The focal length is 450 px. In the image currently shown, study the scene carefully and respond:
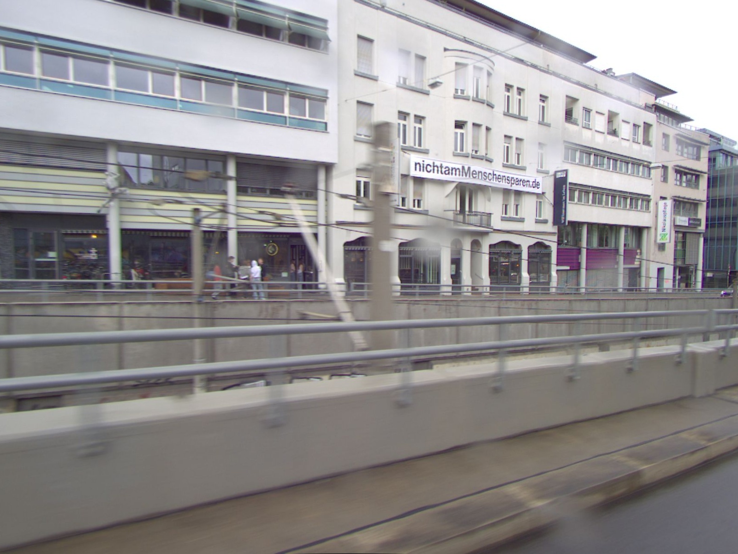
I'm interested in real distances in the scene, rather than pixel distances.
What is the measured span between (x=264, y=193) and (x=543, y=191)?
22.5 meters

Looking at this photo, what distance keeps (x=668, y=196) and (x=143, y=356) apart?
53915 millimetres

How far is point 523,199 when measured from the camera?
110ft

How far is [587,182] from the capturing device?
3884 cm

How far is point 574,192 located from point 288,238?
25.2 meters

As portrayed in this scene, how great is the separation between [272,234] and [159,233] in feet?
19.9

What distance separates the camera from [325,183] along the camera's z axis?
24.3 m

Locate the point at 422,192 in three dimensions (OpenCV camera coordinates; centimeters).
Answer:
(327, -497, 2792)

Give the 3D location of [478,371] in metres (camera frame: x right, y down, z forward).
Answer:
(3.70, 3.09, 15.55)

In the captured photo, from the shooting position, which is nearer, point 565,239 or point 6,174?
point 6,174

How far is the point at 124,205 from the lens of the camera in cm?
1949

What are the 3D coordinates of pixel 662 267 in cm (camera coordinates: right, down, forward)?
(3036, -97, 4831)

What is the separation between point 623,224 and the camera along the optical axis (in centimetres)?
4723

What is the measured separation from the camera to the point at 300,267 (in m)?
25.9

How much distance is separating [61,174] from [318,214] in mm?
11473

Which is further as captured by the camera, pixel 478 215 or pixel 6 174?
pixel 478 215

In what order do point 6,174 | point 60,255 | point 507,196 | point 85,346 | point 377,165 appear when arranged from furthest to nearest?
point 507,196, point 60,255, point 6,174, point 85,346, point 377,165

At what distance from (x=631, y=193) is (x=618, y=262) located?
6292 mm

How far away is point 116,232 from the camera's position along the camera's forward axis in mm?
19067

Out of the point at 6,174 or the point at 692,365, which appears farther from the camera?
the point at 6,174

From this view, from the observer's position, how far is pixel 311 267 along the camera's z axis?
2414 cm

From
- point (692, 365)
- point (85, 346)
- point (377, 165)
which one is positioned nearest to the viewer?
point (377, 165)

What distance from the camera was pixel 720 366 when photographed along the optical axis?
6.19 metres
